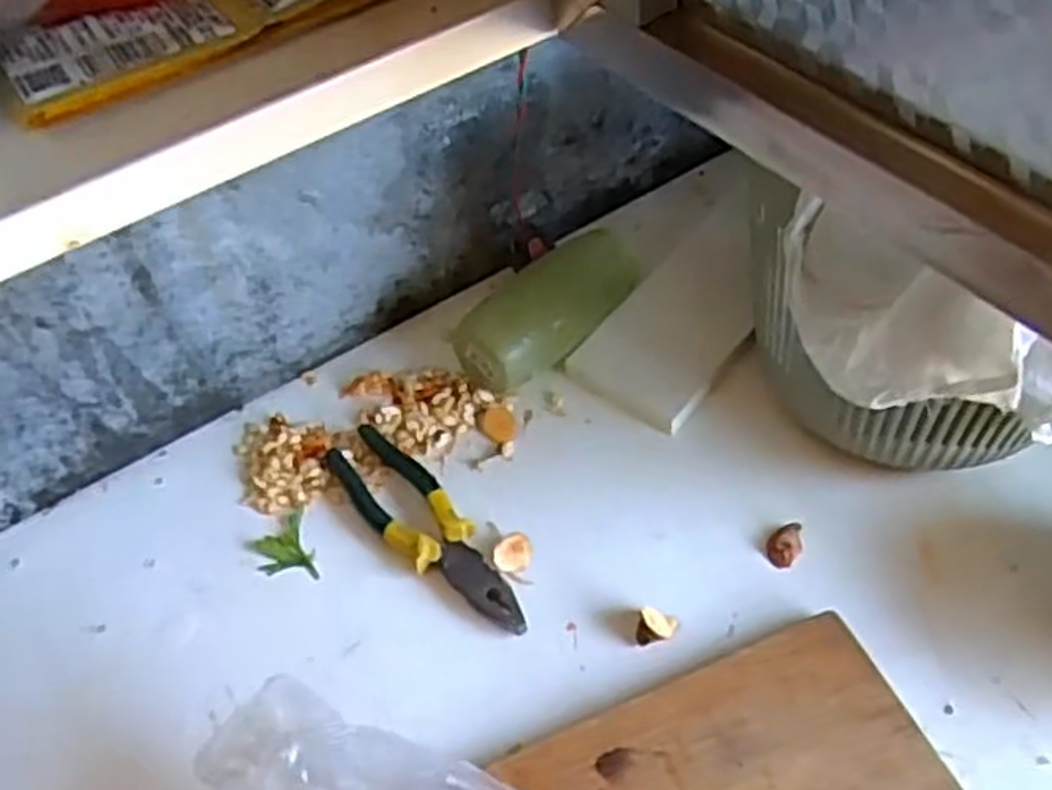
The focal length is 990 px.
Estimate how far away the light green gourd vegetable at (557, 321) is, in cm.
77.2
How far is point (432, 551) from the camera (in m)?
0.676
